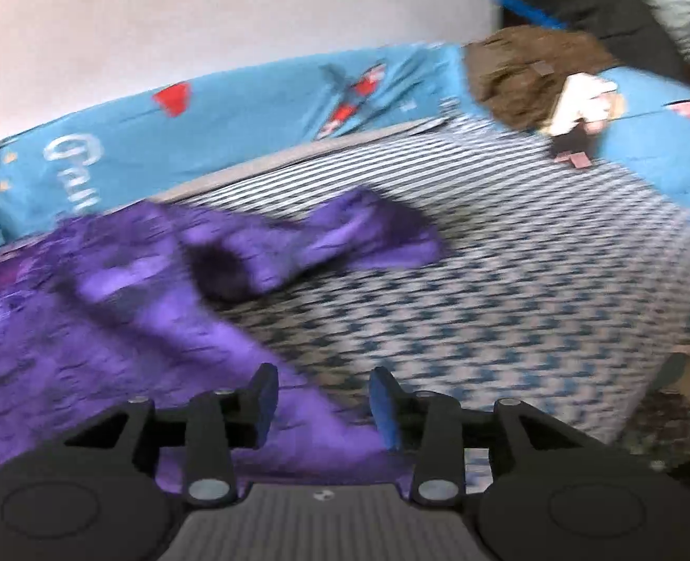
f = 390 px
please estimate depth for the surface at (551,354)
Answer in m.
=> 0.251 m.
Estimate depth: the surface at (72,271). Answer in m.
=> 0.371 m.
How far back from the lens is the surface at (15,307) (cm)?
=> 33.3 cm.
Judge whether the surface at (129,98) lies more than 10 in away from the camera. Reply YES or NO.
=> YES.
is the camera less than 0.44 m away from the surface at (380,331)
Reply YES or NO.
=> YES.
